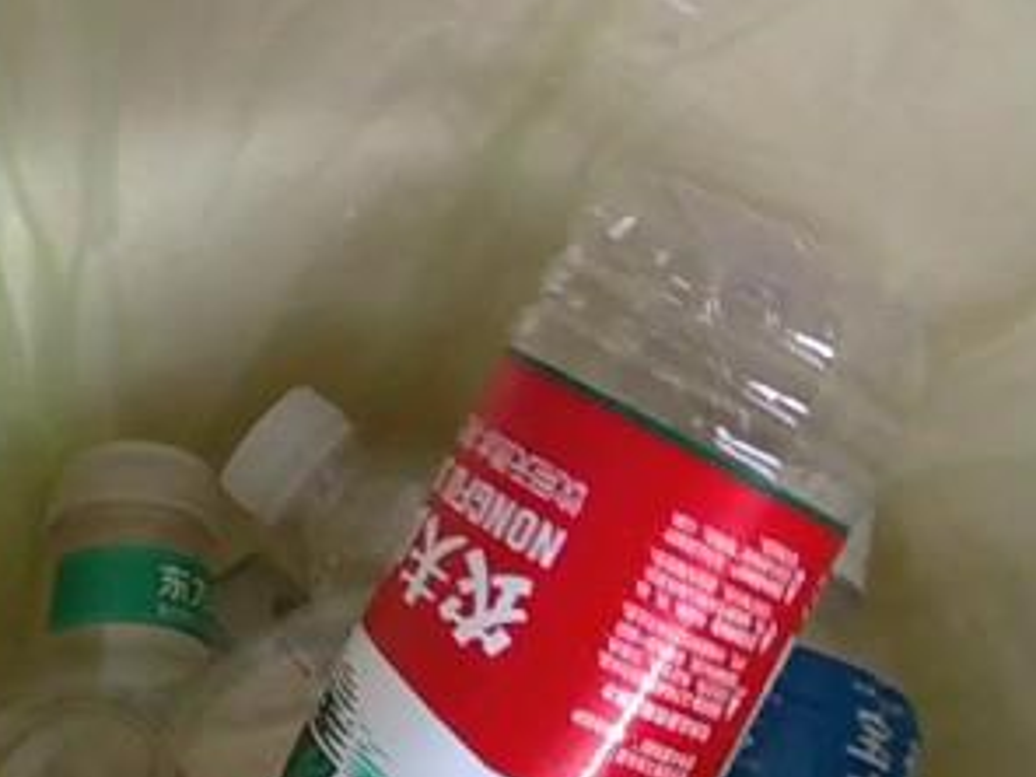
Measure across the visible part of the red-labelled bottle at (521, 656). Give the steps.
Real size ≈ 5.8 cm
Edges: (384, 583), (727, 765)
Apparent size = √((727 − 384)² + (765 − 583)²) = 388 px
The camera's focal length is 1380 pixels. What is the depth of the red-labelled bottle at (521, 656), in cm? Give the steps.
Distance from the camera = focal length × real size / apparent size = 1380 × 5.8 / 388 = 20.6 cm
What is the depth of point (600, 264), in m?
0.220
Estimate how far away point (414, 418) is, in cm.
33.9
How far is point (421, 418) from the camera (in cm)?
33.8
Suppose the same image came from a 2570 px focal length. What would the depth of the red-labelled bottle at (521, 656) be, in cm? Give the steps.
Distance from the camera = focal length × real size / apparent size = 2570 × 5.8 / 388 = 38.4 cm
